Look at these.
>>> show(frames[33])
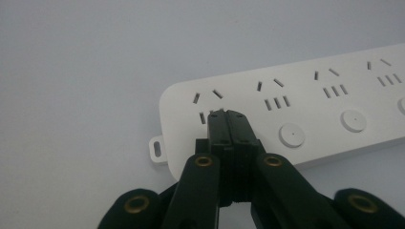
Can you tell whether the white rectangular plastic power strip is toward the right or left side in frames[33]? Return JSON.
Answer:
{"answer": "right"}
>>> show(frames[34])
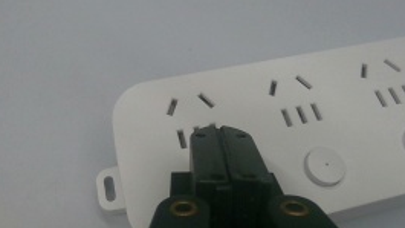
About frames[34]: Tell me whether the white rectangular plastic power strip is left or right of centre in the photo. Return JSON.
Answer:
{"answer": "right"}
